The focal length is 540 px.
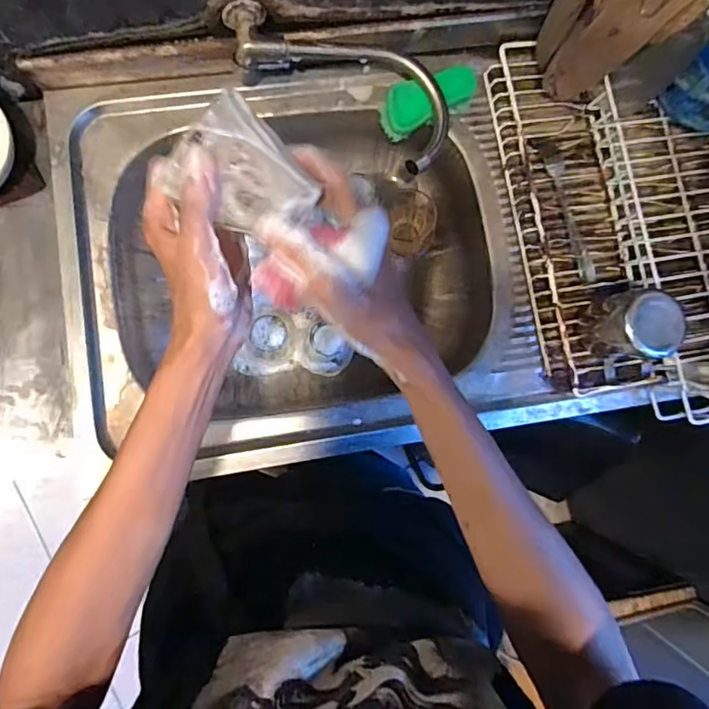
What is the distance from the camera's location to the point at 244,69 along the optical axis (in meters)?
0.570

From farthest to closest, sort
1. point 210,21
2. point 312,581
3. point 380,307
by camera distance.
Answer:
1. point 210,21
2. point 312,581
3. point 380,307

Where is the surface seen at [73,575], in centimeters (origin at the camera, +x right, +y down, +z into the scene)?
(-17.2, 13.3, 33.5)

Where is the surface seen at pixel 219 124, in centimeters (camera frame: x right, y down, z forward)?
(-7.7, -13.1, 28.8)

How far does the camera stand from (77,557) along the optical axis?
33.6 cm

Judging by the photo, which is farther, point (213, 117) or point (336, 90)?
point (336, 90)

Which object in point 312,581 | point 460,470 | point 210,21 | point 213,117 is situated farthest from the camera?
point 210,21

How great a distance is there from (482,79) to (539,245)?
0.760 ft

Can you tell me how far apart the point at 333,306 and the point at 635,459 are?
3.322ft

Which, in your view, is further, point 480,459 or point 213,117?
point 480,459

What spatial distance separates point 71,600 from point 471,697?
0.788ft

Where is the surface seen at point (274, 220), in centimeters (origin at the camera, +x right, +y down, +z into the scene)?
(-4.8, -8.0, 30.9)

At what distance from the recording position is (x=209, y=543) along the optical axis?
52.7 centimetres

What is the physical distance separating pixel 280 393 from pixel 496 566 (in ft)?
1.423

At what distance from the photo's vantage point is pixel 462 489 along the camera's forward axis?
1.226ft

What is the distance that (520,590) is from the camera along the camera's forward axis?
0.371 metres

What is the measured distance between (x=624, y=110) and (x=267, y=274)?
0.586 meters

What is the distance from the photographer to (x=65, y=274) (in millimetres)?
606

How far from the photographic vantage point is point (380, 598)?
45.3cm

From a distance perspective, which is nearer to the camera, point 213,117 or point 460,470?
point 213,117

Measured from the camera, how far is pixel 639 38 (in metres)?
0.533

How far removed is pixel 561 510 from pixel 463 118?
108.5cm

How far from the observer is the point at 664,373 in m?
0.678
